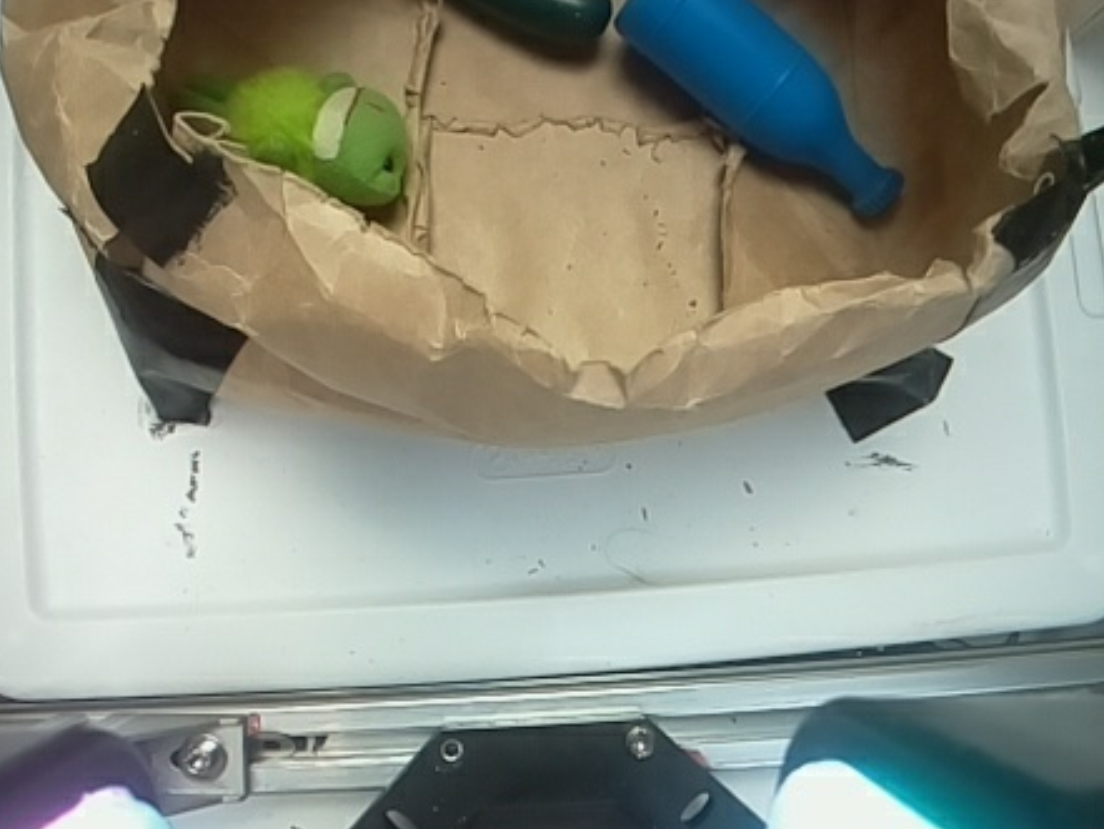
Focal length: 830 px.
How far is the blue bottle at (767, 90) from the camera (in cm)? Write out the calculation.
Real span ≈ 3.3 cm
Edges: (732, 130), (805, 47)
Span in pixels = √((805 - 732)² + (130 - 47)²) = 111 px
Distance from the camera = focal length · real span / span in pixels = 830 · 3.3 / 111 = 24.7 cm
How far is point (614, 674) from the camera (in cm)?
28.2
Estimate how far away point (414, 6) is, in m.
0.29
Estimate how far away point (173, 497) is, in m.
0.29
